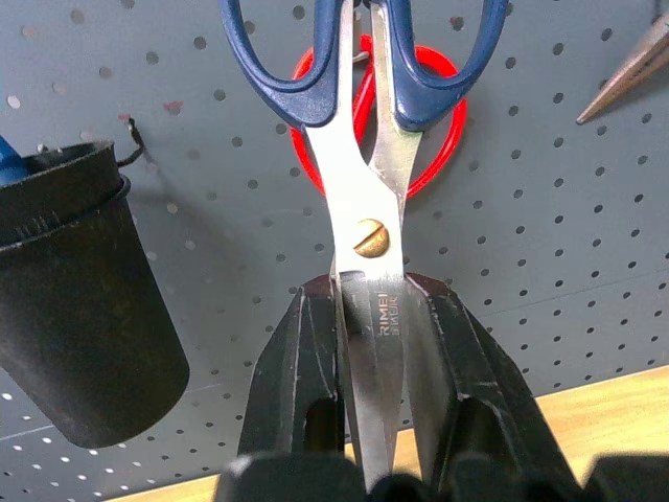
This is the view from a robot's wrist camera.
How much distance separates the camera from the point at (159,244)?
About 0.240 metres
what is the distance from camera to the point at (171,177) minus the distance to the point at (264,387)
About 0.154 metres
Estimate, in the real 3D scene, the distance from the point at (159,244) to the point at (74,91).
About 0.088 metres
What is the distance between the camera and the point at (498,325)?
About 0.279 metres
